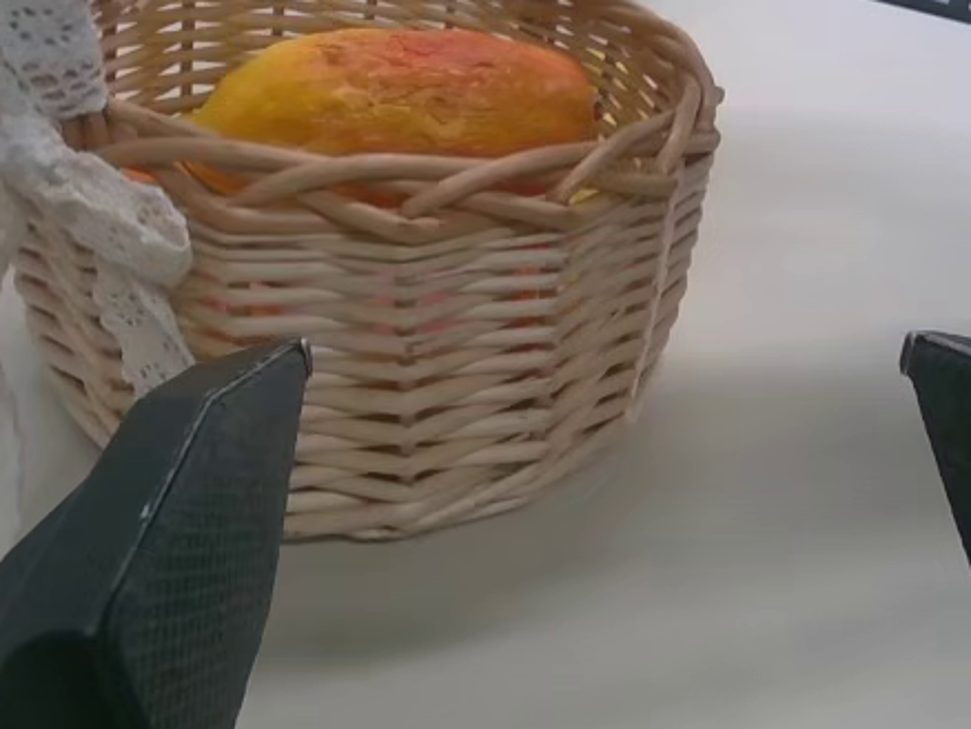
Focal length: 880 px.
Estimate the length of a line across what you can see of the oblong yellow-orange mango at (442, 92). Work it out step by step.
Actual size ≈ 11.1 cm
Edges: (217, 86), (595, 97)
Apparent size = √((595 - 217)² + (97 - 86)²) = 378 px
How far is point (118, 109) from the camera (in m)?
0.170
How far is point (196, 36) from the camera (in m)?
0.283
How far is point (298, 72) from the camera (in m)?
0.238
